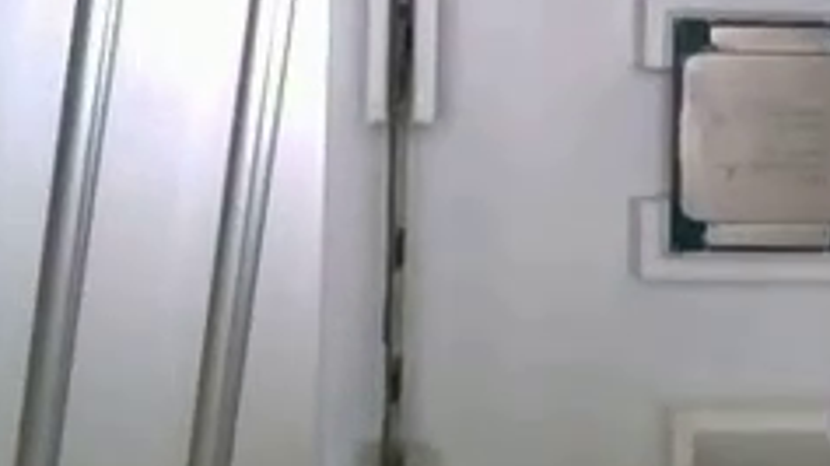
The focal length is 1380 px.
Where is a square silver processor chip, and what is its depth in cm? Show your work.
Pixel: (772, 124)
Endpoints: (768, 245), (773, 25)
Apparent size = √((773 - 768)² + (245 - 25)²) = 220 px
True size ≈ 4.9 cm
Distance = focal length × true size / apparent size = 1380 × 4.9 / 220 = 30.7 cm
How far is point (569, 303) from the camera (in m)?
0.32
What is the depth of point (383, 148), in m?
0.31
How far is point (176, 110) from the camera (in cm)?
31.9
